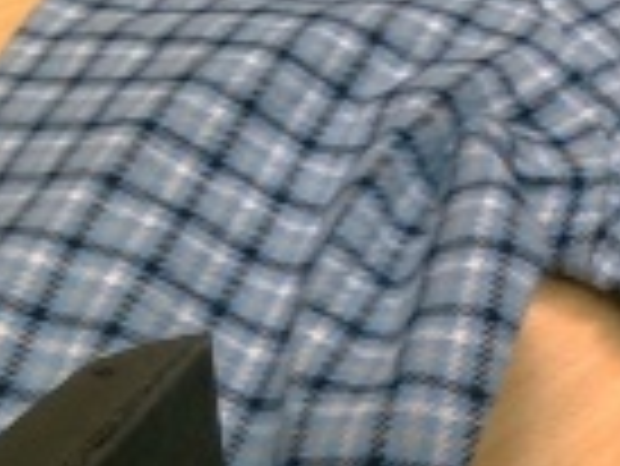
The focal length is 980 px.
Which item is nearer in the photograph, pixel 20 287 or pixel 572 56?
pixel 20 287

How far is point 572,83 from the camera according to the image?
6.32 inches

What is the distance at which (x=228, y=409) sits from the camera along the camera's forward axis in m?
0.138

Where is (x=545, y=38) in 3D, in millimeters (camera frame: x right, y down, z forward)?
(40, -33, 165)

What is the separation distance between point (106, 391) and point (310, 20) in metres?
0.097

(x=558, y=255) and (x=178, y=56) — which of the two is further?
(x=178, y=56)

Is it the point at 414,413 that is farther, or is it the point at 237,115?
the point at 237,115

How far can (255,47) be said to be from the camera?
0.539 feet

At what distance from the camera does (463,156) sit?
0.140 m

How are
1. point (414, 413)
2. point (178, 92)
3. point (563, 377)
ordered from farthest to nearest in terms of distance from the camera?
point (178, 92), point (563, 377), point (414, 413)

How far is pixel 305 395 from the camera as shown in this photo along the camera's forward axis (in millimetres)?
120

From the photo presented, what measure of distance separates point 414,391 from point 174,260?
0.045 meters

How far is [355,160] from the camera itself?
0.507 feet

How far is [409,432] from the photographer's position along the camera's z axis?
112 mm

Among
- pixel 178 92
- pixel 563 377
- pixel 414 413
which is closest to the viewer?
pixel 414 413

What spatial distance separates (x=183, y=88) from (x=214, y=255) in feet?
0.091

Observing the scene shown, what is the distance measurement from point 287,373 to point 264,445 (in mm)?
10

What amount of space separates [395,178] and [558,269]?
2.8cm

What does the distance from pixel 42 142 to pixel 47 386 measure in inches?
1.73

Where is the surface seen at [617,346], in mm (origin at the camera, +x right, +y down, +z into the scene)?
(45, 17, 140)

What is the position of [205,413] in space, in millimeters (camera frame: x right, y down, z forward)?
(-9, 17, 93)

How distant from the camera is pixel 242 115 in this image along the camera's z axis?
159 mm

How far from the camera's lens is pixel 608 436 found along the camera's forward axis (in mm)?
131
